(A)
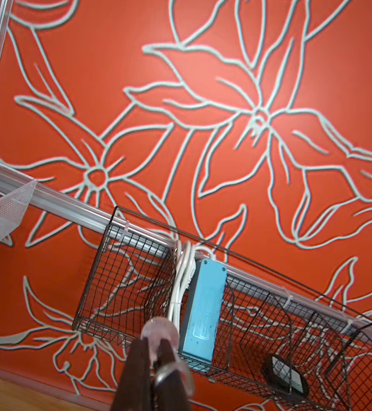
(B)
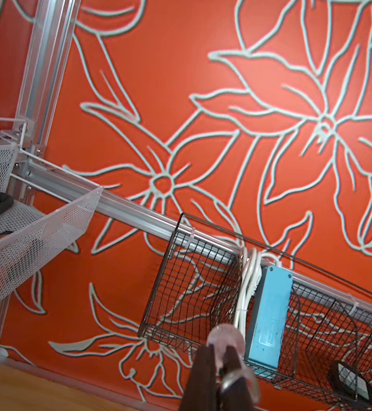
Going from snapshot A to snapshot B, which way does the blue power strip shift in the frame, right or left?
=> right
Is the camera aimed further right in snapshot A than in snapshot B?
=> yes
